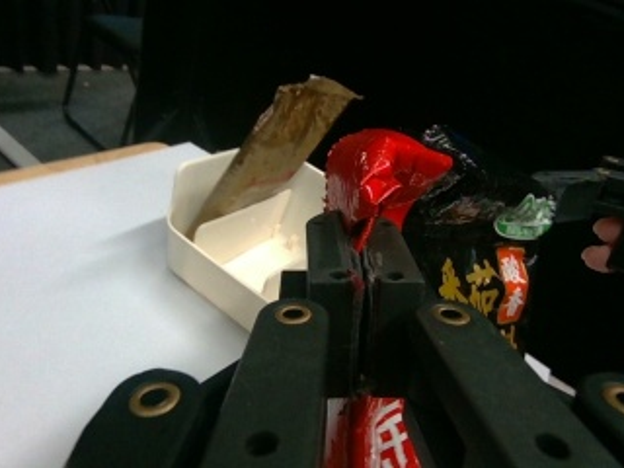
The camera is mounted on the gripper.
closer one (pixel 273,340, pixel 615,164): pixel 273,340
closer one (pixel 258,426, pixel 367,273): pixel 258,426
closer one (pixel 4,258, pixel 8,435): pixel 8,435
